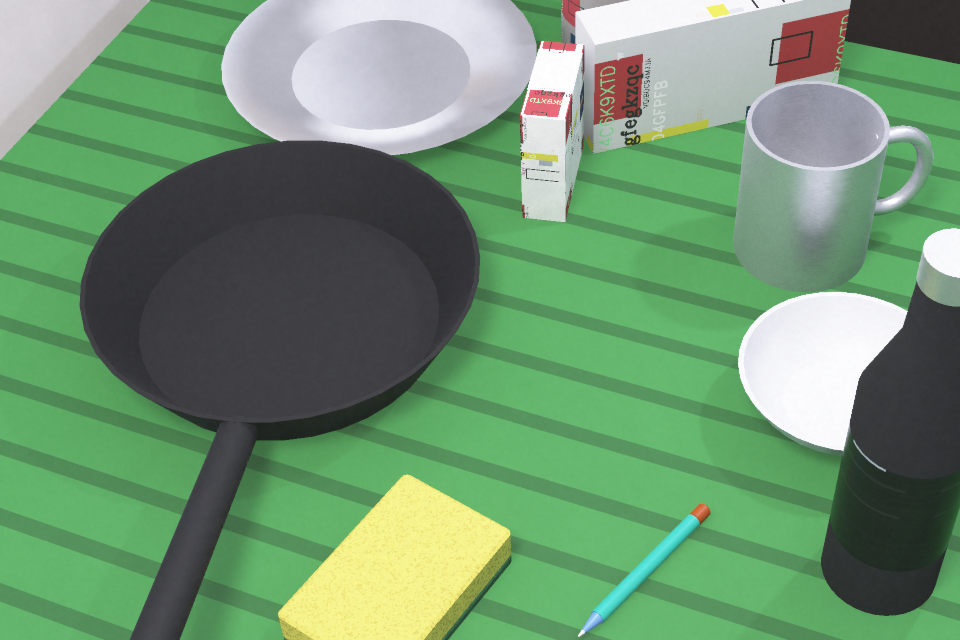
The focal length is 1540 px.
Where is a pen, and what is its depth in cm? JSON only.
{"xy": [646, 567], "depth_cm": 81.2}
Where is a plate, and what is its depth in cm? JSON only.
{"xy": [378, 69], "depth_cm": 112.5}
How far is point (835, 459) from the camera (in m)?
0.87
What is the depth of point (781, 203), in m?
0.91
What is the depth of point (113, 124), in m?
1.10
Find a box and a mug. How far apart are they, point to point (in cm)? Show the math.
Box: pixel (552, 131), depth ≈ 95.6 cm
Mug: pixel (816, 206), depth ≈ 90.6 cm
Gap in the image plane ≈ 16.1 cm
Depth gap = 95.6 - 90.6 = 5.0 cm
Straight-line distance = √(gap in the image plane² + depth gap²) = √(16.1² + 5.0²) = 16.9 cm
